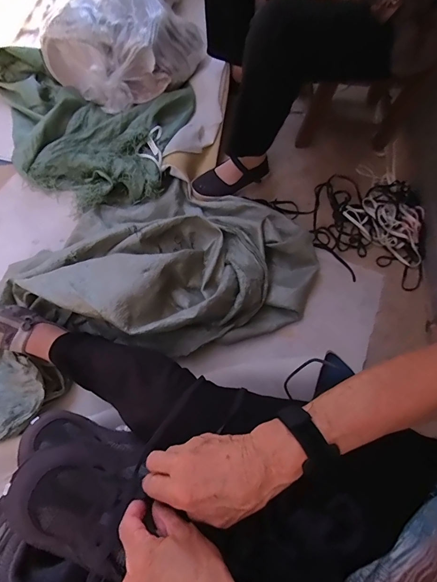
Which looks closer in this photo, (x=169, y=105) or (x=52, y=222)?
(x=52, y=222)

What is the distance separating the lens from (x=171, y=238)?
2.905 ft

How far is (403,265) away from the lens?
0.959m

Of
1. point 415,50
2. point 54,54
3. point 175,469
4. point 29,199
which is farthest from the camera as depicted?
point 54,54

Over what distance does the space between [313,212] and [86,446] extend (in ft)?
2.754

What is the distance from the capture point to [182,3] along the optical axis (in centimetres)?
141.3

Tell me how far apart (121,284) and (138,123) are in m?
0.594

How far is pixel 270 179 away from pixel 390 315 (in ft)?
1.644

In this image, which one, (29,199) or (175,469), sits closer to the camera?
(175,469)

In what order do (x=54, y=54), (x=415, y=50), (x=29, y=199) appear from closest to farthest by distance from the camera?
(x=415, y=50)
(x=29, y=199)
(x=54, y=54)

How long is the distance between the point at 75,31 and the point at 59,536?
117.4 cm

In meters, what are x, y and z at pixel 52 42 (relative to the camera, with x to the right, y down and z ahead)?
(-0.473, -0.709, 1.006)

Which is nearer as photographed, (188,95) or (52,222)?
(52,222)

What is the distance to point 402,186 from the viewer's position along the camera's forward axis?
3.416 feet

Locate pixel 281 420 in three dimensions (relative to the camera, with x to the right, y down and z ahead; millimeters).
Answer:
(58, 120, 324)

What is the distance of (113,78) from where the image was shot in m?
1.018

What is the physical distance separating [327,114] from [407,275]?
0.500m

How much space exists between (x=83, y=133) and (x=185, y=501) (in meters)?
1.040

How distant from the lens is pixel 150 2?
3.499 ft

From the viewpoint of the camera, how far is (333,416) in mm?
304

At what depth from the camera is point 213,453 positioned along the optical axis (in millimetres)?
314

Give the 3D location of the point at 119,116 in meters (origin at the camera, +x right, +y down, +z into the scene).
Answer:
(-0.291, -0.510, 1.031)

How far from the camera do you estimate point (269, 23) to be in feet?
2.260
